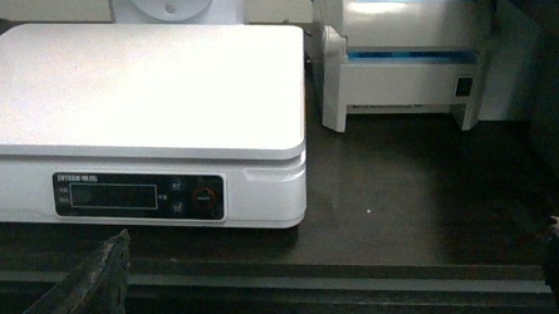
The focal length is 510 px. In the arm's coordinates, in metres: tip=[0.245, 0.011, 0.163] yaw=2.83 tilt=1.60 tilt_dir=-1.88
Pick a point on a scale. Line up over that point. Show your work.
Scale: pixel (141, 152)
Spot straight below the gripper: below the picture
Error right in the picture ≈ -0.116 m
Error up in the picture ≈ 0.241 m
Picture right, in the arm's axes = (cos(yaw), sin(yaw)) = (cos(2.83), sin(2.83)) = (-0.952, 0.307)
Picture up, in the arm's axes = (-sin(yaw), cos(yaw)) = (-0.307, -0.952)
Move = error right * picture right + error up * picture up = -0.116 * (-0.952, 0.307) + 0.241 * (-0.307, -0.952) = (0.036, -0.265) m
Goal = tip + move = (0.245, 0.011) + (0.036, -0.265) = (0.281, -0.254) m
Length of the move = sqrt(0.036^2 + (-0.265)^2) = 0.267 m
Already lined up (within 0.02 m)? 0.267 >= 0.02, so no
